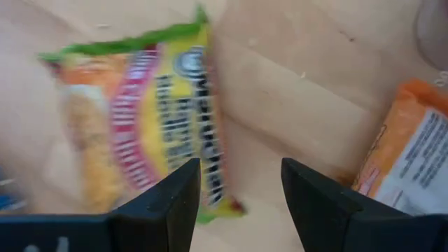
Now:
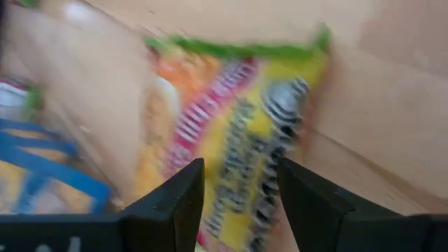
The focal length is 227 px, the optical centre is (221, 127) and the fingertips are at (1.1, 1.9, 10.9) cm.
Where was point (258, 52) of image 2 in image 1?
[155, 36]
